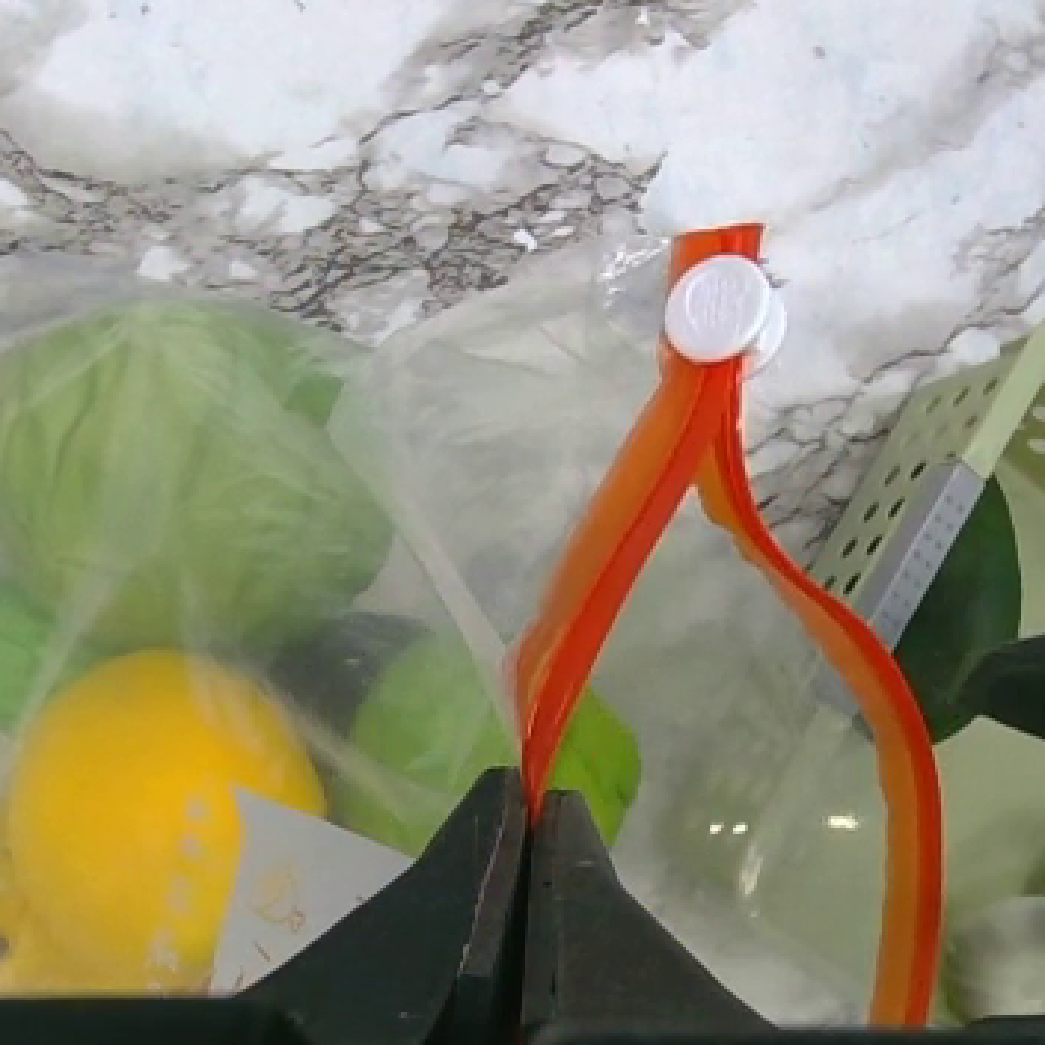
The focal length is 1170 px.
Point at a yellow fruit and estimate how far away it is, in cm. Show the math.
Position in the image: (135, 761)
Edge pixels: (57, 940), (239, 676)
Span in the image = sqrt((239 - 57)^2 + (940 - 676)^2) = 321 px
True span: about 6.7 cm
Distance = focal length * true span / span in the image = 1170 * 6.7 / 321 = 24.4 cm
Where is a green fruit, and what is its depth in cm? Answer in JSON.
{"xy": [161, 485], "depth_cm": 30.9}
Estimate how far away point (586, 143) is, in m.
0.375
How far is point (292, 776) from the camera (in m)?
0.251
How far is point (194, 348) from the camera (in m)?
0.327
